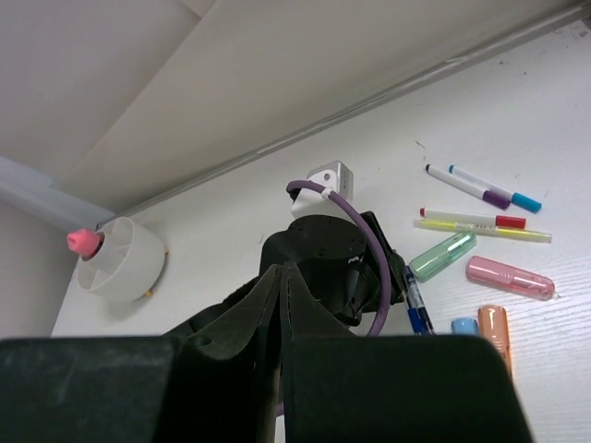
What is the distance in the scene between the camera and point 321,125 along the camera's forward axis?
2.259 feet

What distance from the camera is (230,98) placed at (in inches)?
26.02

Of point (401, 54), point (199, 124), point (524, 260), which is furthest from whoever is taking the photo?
point (199, 124)

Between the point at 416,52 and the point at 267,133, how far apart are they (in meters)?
0.313

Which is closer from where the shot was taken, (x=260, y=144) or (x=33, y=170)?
(x=260, y=144)

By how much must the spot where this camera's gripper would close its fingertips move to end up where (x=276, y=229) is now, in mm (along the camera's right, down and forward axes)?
(-30, -10, 463)

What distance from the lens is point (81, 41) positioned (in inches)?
22.44

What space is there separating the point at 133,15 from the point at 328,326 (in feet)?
2.016

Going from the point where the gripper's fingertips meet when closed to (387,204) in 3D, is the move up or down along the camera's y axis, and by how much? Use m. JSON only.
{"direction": "up", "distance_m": 0.048}

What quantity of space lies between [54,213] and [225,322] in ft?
3.577

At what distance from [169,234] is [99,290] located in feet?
0.580

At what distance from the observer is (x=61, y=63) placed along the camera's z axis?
23.78 inches

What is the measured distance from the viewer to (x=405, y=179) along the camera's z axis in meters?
0.532

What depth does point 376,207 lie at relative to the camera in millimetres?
534

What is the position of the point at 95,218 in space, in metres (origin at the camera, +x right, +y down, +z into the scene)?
(-0.592, -0.017, 1.064)

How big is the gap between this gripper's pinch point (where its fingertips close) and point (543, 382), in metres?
0.331

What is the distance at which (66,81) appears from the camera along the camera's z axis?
25.00 inches

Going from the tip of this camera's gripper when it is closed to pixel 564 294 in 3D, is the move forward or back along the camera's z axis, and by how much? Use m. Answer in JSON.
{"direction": "forward", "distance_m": 0.217}

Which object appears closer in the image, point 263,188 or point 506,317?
point 506,317

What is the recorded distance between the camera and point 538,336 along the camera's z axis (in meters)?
0.360

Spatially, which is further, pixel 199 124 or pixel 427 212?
pixel 199 124

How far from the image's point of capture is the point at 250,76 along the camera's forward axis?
62.2 cm

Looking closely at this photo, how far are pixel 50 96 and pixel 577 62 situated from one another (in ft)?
2.797

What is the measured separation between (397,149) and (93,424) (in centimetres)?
58.1

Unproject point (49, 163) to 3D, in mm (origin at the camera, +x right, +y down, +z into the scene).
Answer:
(-570, -139, 830)

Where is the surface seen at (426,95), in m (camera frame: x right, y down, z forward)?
(0.212, -0.212, 0.597)

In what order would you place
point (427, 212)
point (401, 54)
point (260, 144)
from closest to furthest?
point (427, 212), point (401, 54), point (260, 144)
